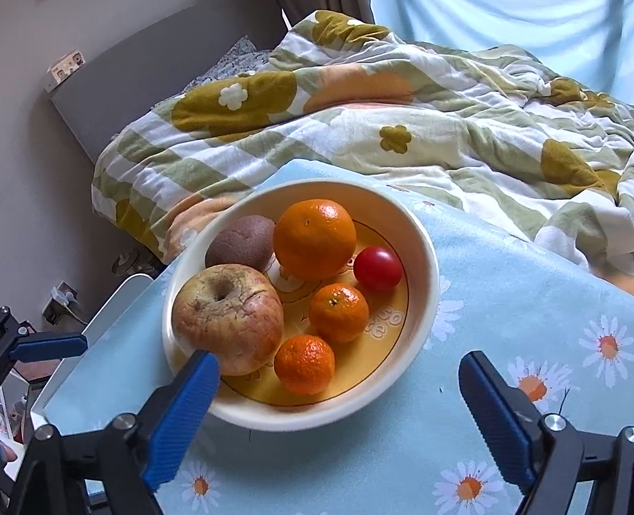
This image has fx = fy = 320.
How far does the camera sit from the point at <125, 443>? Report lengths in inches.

2.4 inches.

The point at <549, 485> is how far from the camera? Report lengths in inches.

1.7 inches.

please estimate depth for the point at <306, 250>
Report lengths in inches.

8.4 inches.

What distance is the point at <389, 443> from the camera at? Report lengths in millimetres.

166 millimetres.

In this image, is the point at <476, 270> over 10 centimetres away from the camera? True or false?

True.

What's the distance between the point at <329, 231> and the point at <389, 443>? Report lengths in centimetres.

14.2 centimetres.

